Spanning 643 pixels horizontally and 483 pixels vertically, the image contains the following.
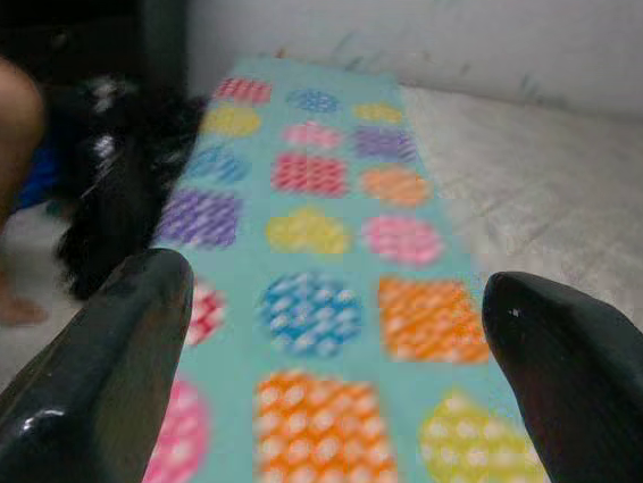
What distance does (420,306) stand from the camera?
1.937ft

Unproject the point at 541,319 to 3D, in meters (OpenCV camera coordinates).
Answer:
(0.039, 0.014, 0.081)

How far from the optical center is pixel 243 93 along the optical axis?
1.033 meters

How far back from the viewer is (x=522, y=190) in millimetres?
902

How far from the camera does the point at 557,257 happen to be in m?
0.739

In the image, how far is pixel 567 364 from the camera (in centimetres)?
7.2

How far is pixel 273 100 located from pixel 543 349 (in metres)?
1.020

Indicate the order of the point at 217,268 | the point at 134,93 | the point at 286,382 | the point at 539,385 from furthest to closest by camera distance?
the point at 134,93, the point at 217,268, the point at 286,382, the point at 539,385

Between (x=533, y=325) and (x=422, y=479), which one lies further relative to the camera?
(x=422, y=479)

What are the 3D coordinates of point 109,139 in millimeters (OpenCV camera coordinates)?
(-484, -234, 1045)

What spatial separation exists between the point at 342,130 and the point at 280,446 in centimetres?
70.5

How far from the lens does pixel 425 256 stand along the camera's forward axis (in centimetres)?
67.8

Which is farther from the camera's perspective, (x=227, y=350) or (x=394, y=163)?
(x=394, y=163)

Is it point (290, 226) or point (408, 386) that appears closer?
point (408, 386)

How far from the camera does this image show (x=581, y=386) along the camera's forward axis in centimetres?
6.9

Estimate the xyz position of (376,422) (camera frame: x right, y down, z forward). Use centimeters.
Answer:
(5.4, 17.7, 44.8)

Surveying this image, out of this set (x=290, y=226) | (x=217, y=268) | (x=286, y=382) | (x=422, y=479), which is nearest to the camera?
(x=422, y=479)

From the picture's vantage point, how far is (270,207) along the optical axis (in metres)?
0.712

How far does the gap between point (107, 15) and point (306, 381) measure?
0.803m

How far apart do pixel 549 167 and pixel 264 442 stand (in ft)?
2.883

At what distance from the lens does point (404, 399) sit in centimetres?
47.5

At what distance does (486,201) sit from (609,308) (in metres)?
0.818

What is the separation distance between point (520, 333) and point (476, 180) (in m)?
0.873
